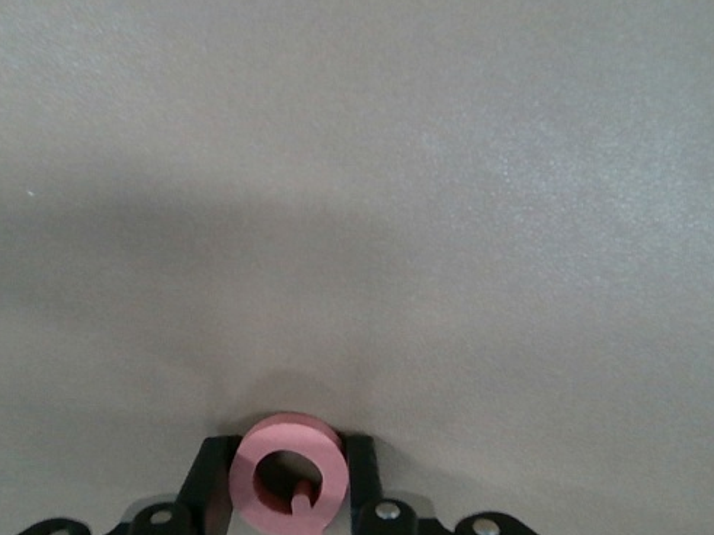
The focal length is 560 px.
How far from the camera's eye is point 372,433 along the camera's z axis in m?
0.157

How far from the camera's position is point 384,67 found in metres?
0.146

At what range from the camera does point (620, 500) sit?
160mm

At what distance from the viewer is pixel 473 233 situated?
151 millimetres

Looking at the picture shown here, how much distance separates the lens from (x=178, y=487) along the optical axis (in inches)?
6.19

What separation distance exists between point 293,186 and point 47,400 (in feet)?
0.302

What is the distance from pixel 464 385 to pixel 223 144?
0.092 m

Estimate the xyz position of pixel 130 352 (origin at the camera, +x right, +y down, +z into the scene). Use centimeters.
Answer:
(-6.3, 2.4, 15.3)

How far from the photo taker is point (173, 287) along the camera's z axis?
0.495 feet

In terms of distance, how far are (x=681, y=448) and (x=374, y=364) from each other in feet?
0.288

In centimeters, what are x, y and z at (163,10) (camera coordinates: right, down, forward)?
(-5.1, -6.7, 14.3)

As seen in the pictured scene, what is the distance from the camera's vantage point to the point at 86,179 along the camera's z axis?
0.147 meters

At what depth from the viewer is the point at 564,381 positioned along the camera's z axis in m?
0.156

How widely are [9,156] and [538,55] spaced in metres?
0.143

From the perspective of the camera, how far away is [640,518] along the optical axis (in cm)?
16.1

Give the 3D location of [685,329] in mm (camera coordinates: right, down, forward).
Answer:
(88, 17, 155)

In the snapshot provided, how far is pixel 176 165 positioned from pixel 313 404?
0.075 meters
